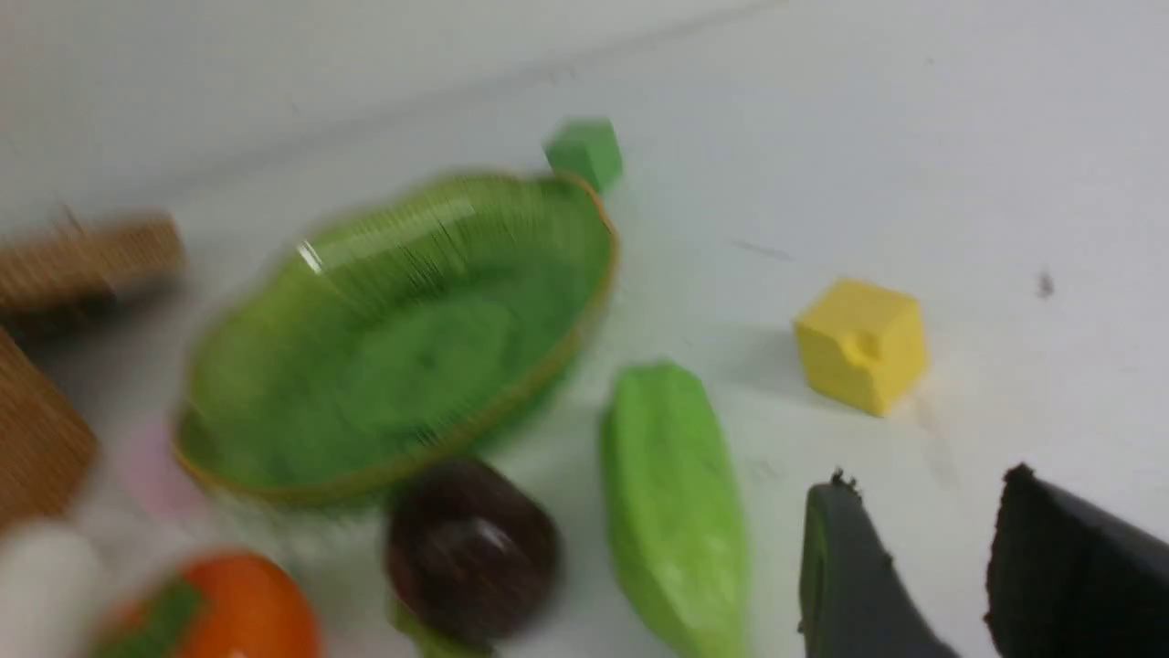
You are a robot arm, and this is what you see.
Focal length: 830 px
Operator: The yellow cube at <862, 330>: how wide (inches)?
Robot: ~2.2 in
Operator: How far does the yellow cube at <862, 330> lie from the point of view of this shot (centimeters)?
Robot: ~31.2 cm
